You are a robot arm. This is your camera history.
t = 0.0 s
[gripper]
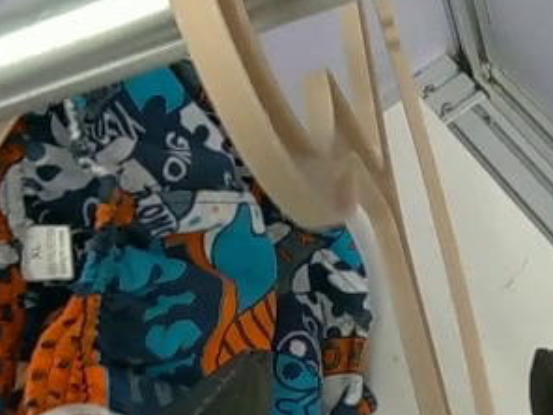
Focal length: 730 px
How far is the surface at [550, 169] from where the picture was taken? about 62.3 cm
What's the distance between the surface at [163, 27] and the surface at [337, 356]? about 46.6 cm
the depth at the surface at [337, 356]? about 56.8 cm
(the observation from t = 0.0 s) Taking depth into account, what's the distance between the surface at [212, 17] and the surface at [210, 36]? about 0.3 cm
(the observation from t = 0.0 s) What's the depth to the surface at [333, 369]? about 56.1 cm
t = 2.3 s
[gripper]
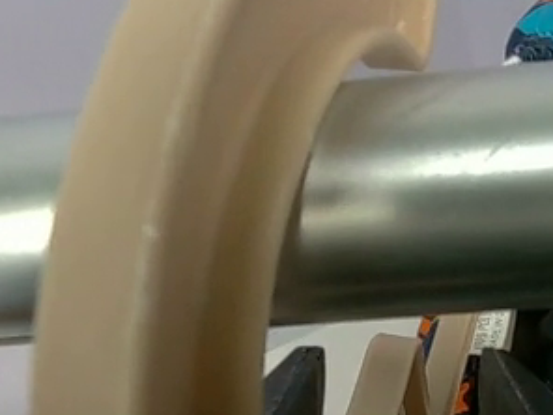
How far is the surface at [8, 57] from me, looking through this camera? about 37.9 cm
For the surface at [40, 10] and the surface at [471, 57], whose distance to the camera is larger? the surface at [471, 57]
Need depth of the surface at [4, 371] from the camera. about 55.3 cm
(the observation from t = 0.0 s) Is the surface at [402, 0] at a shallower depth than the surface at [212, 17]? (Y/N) N
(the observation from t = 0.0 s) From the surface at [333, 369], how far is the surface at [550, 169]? about 26.1 cm
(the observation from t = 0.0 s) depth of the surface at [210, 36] about 11.6 cm
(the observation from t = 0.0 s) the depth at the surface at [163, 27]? about 13.0 cm
